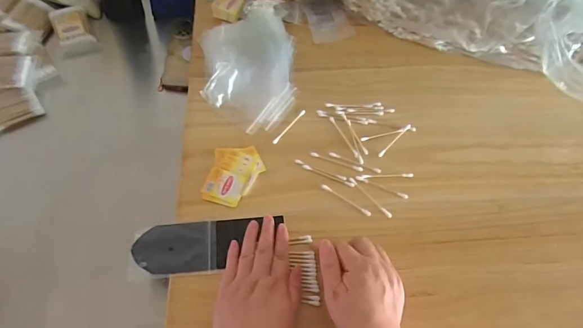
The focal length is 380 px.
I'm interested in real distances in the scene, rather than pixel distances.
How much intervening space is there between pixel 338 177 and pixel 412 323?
199mm

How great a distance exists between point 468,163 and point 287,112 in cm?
27.3

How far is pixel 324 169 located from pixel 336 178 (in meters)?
0.02

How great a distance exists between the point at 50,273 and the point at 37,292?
0.076ft

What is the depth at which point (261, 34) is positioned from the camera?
60.0 cm

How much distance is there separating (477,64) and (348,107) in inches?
9.97

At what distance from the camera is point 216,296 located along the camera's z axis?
427 millimetres

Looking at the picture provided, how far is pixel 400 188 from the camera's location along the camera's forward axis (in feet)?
1.71

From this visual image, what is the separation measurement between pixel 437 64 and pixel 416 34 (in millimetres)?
63

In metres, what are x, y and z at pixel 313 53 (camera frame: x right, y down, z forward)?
(0.035, -0.179, 0.622)

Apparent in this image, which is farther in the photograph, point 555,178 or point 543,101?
point 543,101

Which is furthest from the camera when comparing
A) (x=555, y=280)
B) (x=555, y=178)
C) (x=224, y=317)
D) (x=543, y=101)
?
(x=543, y=101)

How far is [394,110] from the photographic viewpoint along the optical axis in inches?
23.13

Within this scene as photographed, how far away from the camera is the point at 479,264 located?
18.84 inches

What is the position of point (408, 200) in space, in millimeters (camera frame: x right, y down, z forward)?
(157, 49, 513)

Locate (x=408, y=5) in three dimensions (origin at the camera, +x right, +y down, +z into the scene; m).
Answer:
(0.195, -0.262, 0.636)

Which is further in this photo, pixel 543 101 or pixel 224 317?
pixel 543 101

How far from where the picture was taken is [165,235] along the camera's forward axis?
463 mm

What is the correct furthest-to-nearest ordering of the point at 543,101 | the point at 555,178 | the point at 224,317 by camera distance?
the point at 543,101
the point at 555,178
the point at 224,317

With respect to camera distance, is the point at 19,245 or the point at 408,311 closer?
the point at 408,311

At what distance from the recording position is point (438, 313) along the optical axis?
1.443 ft

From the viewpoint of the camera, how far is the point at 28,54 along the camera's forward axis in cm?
59.9

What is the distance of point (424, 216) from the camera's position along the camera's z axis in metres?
0.51
